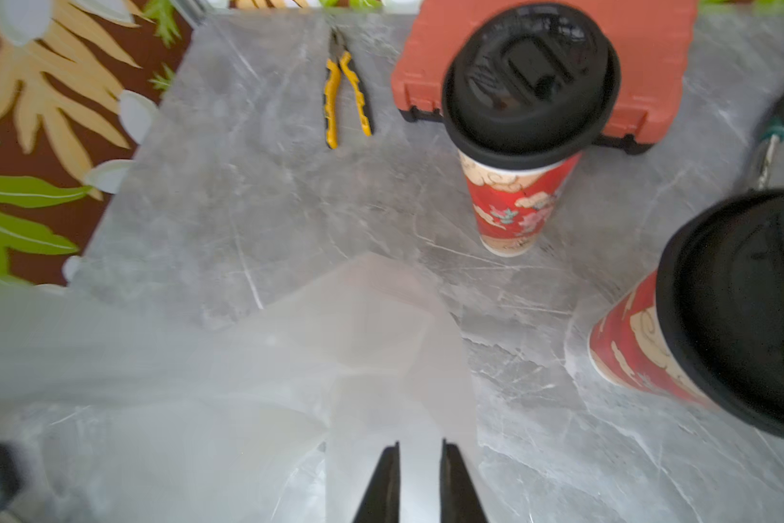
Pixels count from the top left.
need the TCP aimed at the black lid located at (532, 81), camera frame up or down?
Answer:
up
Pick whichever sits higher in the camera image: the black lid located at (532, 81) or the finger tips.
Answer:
the black lid located at (532, 81)
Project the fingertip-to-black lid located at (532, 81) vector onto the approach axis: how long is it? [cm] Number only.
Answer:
11.5
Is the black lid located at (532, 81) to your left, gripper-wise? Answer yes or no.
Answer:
no
